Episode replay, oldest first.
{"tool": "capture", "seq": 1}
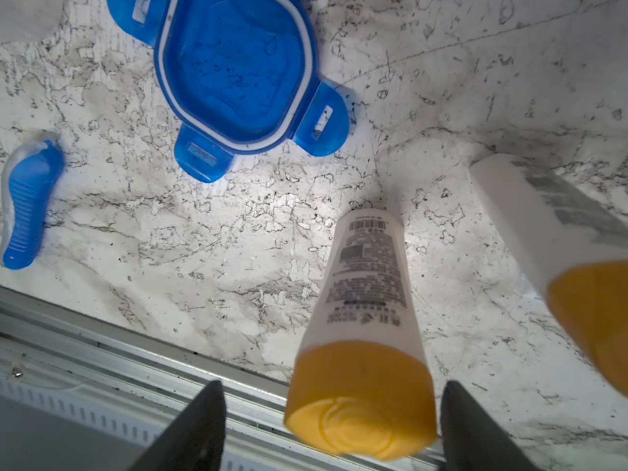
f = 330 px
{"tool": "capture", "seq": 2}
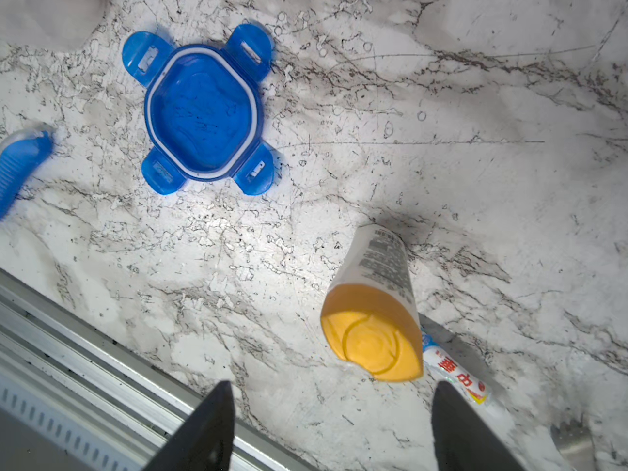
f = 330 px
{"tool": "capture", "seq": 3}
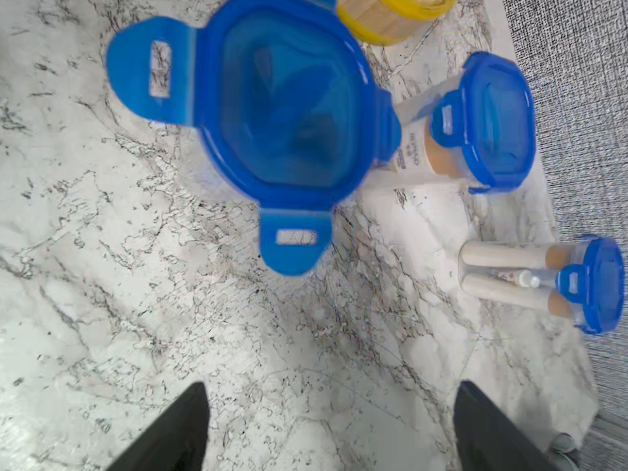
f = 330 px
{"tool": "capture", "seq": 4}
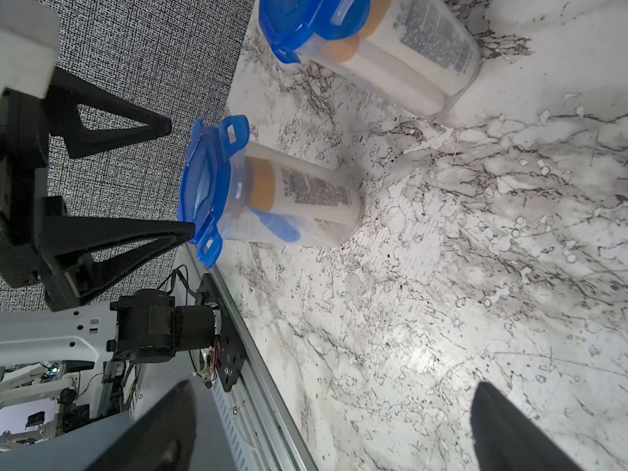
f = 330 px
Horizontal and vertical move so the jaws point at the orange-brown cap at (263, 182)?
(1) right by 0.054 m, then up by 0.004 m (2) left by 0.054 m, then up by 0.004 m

(2) left by 0.054 m, then up by 0.004 m

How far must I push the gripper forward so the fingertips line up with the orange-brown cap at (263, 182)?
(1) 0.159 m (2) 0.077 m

(1) 0.159 m

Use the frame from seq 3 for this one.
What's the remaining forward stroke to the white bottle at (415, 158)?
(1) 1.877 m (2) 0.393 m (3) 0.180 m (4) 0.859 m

(3) 0.180 m

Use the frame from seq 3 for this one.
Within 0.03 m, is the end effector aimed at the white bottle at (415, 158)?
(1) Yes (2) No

(2) No

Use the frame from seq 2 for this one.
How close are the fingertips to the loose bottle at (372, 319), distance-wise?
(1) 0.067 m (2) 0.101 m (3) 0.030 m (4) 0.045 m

(3) 0.030 m

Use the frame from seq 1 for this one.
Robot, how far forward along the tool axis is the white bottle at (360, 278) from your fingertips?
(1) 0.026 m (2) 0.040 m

(2) 0.040 m

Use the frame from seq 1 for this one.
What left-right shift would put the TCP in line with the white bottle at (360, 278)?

Right by 0.008 m.

